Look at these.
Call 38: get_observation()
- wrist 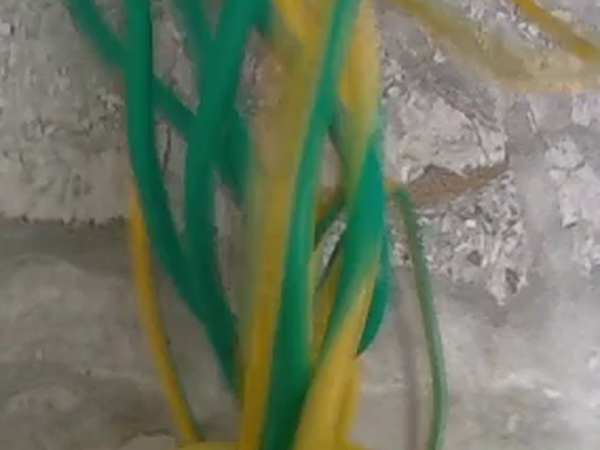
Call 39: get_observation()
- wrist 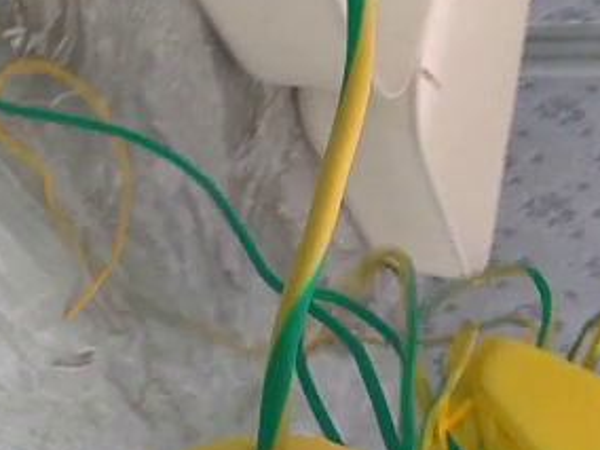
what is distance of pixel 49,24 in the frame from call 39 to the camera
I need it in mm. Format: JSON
{"estimate_mm": 281}
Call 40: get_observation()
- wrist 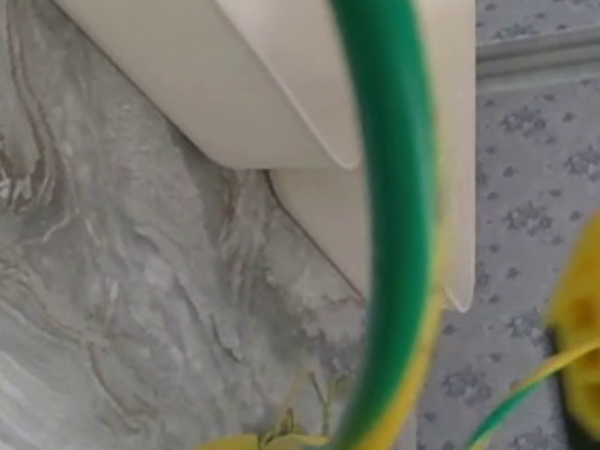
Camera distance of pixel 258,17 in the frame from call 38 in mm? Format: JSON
{"estimate_mm": 104}
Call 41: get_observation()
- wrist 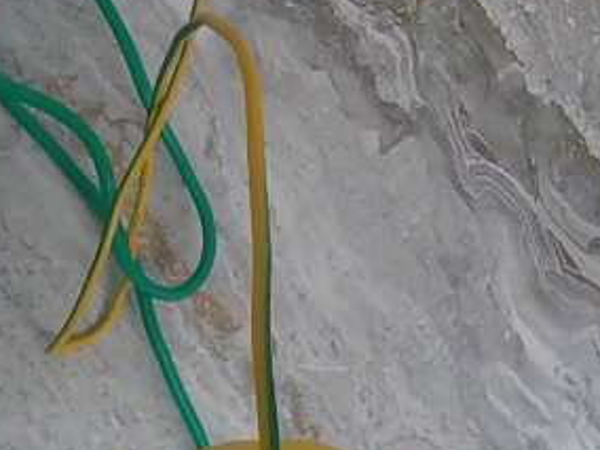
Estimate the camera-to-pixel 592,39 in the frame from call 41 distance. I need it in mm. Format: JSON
{"estimate_mm": 295}
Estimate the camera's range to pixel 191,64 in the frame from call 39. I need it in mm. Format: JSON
{"estimate_mm": 370}
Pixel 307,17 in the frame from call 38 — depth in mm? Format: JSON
{"estimate_mm": 105}
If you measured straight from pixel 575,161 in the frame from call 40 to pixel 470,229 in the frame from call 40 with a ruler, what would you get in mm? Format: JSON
{"estimate_mm": 265}
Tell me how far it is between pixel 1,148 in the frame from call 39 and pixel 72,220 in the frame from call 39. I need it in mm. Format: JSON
{"estimate_mm": 46}
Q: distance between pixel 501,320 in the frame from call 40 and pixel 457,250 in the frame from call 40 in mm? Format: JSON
{"estimate_mm": 210}
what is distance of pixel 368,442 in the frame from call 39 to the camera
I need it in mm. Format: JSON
{"estimate_mm": 656}
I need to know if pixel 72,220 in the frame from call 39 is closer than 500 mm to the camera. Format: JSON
{"estimate": true}
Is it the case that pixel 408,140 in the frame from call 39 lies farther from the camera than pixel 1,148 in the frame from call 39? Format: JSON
{"estimate": true}
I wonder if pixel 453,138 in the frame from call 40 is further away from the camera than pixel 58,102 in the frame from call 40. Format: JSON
{"estimate": true}
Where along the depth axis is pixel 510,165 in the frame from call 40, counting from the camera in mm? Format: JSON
{"estimate_mm": 912}
